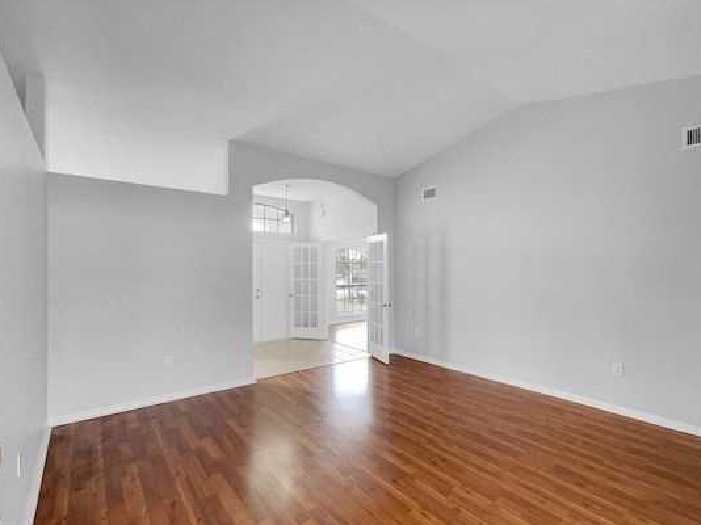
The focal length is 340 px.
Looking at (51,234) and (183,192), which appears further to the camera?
(183,192)

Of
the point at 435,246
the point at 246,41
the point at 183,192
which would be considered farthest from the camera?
the point at 435,246

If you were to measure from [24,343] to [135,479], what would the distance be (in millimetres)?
1160

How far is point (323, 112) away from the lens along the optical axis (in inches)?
151

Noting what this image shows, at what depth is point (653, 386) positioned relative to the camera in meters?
3.12

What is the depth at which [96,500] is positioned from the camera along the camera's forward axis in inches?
88.0

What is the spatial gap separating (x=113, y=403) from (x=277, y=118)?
11.1 feet

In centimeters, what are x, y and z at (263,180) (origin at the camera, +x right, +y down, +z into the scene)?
(-111, -106, 447)

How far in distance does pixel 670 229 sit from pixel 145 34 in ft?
15.2

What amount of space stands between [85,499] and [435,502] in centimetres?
218

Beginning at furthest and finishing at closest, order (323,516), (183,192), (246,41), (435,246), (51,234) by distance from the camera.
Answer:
(435,246), (183,192), (51,234), (246,41), (323,516)

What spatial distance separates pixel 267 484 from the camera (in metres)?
2.33

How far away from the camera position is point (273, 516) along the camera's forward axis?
2.04m

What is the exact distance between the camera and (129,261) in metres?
3.62

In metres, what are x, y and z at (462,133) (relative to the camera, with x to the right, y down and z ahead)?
(1.54, -1.76, 4.61)

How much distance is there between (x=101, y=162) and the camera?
4659 millimetres

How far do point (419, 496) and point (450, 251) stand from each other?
332cm

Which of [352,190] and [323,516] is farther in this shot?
[352,190]

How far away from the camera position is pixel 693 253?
2893 millimetres

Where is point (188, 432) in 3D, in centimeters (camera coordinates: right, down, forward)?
(-142, 150, 311)

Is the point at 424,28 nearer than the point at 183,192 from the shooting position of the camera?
Yes

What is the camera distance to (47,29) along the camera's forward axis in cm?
243

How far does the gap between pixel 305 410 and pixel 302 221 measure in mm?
5258
